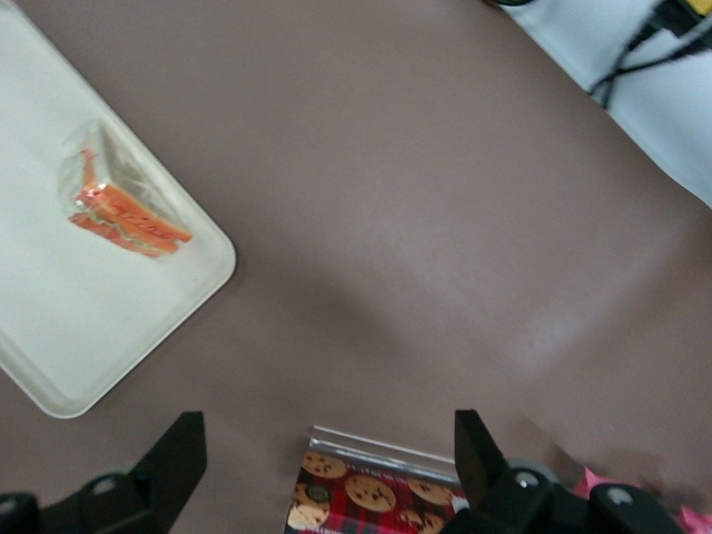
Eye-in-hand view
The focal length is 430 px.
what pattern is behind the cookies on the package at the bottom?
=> red and black plaid
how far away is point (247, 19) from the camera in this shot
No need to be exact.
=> In camera coordinates, point (247, 19) has a depth of 440 millimeters.
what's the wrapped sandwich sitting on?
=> a white tray
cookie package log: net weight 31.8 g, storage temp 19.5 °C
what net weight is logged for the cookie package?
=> 31.8 g
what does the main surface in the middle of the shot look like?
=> It's a plain, smooth brownish-grey surface with a soft sheen.
